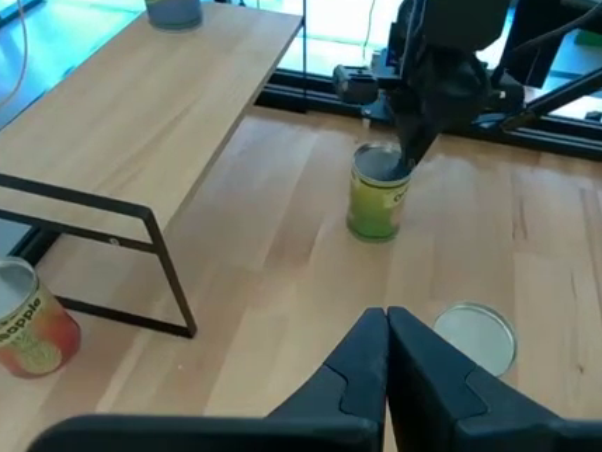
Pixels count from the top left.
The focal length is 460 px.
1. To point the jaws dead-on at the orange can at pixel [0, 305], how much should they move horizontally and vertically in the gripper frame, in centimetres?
left: 27.9 and down: 10.9
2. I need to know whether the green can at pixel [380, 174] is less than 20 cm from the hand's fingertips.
no
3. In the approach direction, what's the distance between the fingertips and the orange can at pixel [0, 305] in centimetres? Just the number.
22.2
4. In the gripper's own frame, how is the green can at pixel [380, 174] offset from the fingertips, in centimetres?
right: 3.3, down: 3.8 and forward: 38.7
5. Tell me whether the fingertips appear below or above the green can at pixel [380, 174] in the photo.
below
